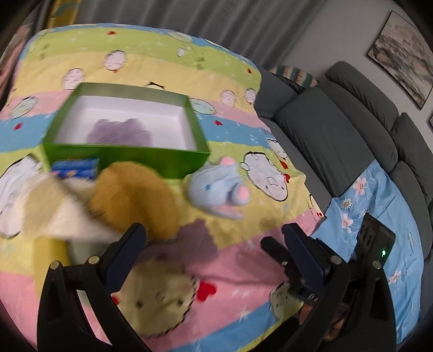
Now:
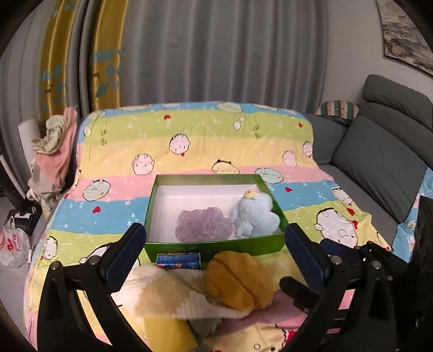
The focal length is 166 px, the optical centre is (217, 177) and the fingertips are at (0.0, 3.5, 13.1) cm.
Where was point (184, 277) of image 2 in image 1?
[73, 186]
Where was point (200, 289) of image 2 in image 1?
[83, 200]
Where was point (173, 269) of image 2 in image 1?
[65, 178]
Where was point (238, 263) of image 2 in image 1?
[136, 176]
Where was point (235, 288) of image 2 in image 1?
[123, 204]
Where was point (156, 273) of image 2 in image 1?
[43, 180]
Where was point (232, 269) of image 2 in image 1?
[126, 180]
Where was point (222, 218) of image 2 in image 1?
[139, 130]
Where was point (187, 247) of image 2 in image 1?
[87, 151]
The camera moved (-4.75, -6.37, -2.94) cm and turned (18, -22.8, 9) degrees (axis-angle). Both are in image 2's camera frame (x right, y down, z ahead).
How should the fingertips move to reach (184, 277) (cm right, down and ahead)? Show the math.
Match in image 1: (73, 186)
Lens distortion: too large to triangulate
Depth by eye ≈ 21.2 cm
Right of the camera ≈ -4.9 cm
Down from the camera ≈ 14.9 cm
From the fingertips = (right, down, depth) − fingertips = (-4.9, 14.9, 21.2) − (0.0, 3.5, 13.1) = (-4.9, 11.4, 8.1) cm
If I closed now, would that point be between the fingertips? no
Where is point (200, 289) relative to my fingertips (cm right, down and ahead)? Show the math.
Match in image 1: (83, 200)
Lens distortion: too large to triangulate
Depth by eye ≈ 18.8 cm
Right of the camera ≈ -2.2 cm
Down from the camera ≈ 15.2 cm
From the fingertips = (right, down, depth) − fingertips = (-2.2, 15.2, 18.8) − (0.0, 3.5, 13.1) = (-2.2, 11.7, 5.7) cm
If I closed now, would that point be between the fingertips? no
